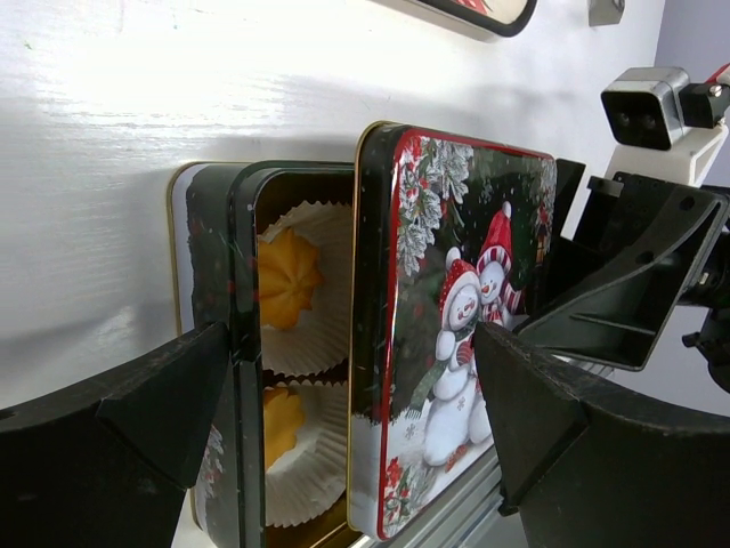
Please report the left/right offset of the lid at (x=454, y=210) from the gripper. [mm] 40 right
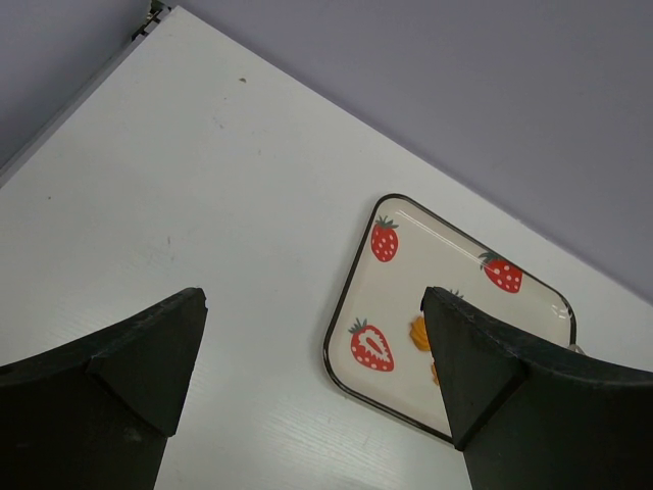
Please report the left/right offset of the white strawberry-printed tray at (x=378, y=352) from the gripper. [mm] 61 right
